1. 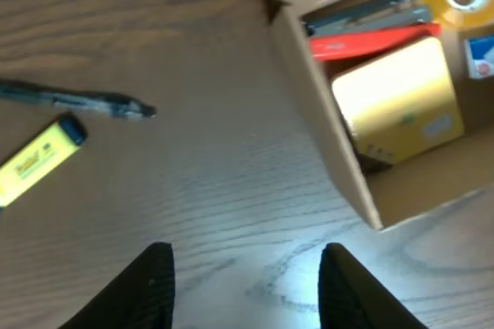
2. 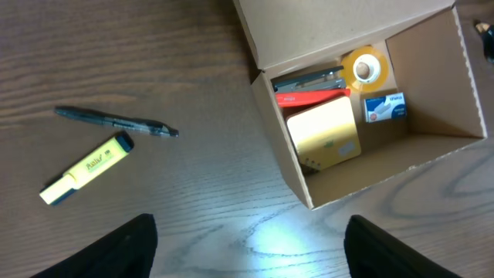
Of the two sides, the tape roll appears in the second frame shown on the right.
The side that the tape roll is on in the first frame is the right.
